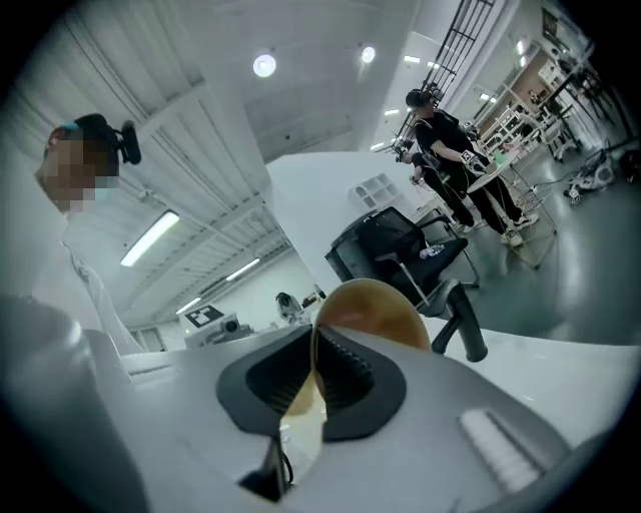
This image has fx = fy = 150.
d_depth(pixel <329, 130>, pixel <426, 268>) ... 15.4 feet
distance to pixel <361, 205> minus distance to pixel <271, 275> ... -7.7 feet
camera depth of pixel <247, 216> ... 9.8 feet
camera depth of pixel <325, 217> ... 9.4 feet
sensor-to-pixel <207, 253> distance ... 10.3 feet
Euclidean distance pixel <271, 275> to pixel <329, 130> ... 21.2 feet
